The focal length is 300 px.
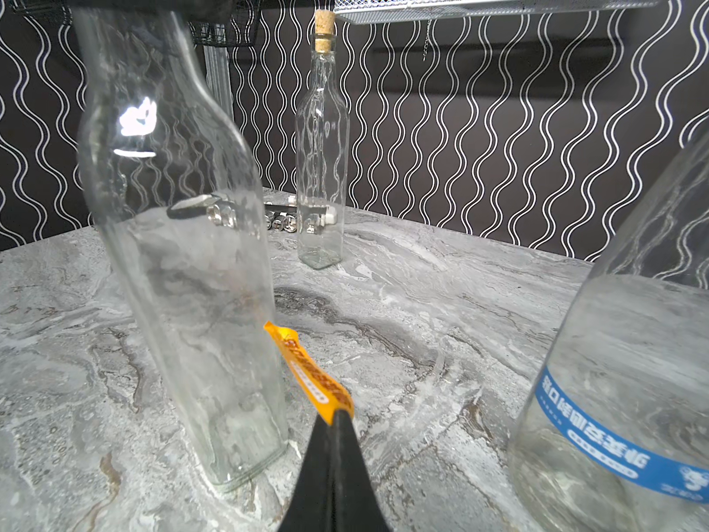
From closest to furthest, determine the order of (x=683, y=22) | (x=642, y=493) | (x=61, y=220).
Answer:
(x=642, y=493) → (x=683, y=22) → (x=61, y=220)

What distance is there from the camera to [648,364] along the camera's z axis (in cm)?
13.3

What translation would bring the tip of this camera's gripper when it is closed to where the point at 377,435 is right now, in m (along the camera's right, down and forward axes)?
(0.022, 0.068, 0.130)

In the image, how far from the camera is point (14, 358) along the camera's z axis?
24.6cm

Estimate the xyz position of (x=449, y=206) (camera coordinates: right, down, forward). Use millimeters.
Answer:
(185, -112, 606)

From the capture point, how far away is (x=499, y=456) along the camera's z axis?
22.3cm

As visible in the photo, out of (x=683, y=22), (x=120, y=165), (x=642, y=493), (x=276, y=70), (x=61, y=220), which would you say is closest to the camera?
(x=120, y=165)

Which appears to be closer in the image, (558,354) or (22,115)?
(558,354)

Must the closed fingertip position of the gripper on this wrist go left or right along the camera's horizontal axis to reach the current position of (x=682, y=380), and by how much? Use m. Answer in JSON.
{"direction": "right", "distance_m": 0.133}

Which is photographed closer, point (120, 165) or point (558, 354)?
point (120, 165)

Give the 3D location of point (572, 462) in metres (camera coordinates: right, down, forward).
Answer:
(0.110, 0.093, 0.162)

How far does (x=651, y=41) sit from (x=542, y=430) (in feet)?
1.732

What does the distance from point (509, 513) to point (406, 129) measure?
1.831 ft

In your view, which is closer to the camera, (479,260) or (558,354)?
(558,354)

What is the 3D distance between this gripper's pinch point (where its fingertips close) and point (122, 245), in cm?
9.3

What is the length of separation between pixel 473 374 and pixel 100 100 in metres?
0.307

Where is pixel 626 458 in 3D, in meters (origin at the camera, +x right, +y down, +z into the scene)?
(0.119, 0.079, 0.142)

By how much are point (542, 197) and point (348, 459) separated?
0.586 m

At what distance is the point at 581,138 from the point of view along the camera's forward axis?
19.22 inches

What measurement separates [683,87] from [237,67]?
0.802m

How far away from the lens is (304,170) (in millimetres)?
369

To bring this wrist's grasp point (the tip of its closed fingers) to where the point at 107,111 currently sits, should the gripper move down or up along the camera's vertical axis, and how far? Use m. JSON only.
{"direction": "up", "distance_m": 0.094}

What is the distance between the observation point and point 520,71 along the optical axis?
0.487m

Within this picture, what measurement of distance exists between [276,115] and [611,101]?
0.622 metres

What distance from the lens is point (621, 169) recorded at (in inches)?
18.99

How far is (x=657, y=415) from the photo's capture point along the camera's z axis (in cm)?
13.3

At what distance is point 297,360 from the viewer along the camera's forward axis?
4.70 inches
